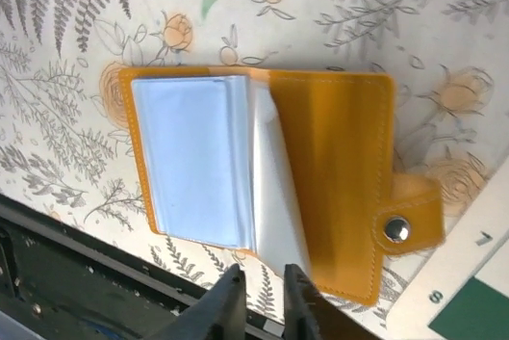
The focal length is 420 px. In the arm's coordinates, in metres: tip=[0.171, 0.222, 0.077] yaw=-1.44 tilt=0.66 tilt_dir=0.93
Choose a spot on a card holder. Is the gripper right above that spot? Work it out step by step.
Card holder: at (366, 212)
Where the gripper would land: (322, 217)
Error right in the picture ≈ 0.021 m
Error up in the picture ≈ 0.008 m
Picture right, in the arm's axes = (cos(yaw), sin(yaw)) = (cos(-1.44), sin(-1.44)) = (0.130, -0.991)
Picture up, in the arm's axes = (-sin(yaw), cos(yaw)) = (0.991, 0.130)
Move = error right × picture right + error up × picture up = 0.021 × (0.130, -0.991) + 0.008 × (0.991, 0.130) = (0.011, -0.020) m
Goal = tip + move = (0.171, 0.222) + (0.011, -0.020) = (0.182, 0.202) m
Length of the move = √(0.011² + (-0.020)²) = 0.023 m
Lined up (within 0.02 m)? 0.023 ≥ 0.02, so no
